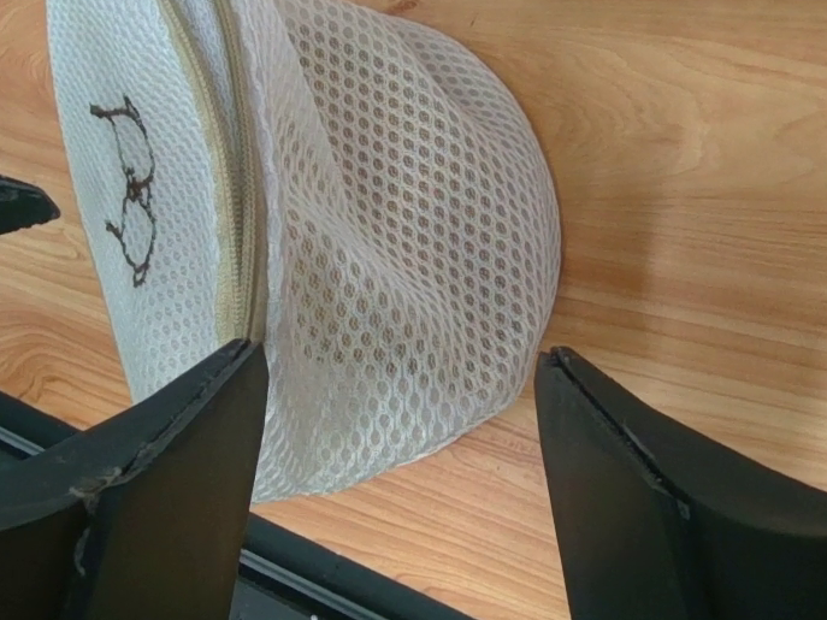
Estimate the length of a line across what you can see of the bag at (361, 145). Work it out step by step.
Physical size: about 14.3 cm
Edges: (84, 226), (514, 102)
Size in the image = sqrt((514 - 84)^2 + (226 - 102)^2) = 448 px
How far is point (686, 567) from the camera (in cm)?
6.9
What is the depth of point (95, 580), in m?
0.071
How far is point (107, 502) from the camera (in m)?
0.075
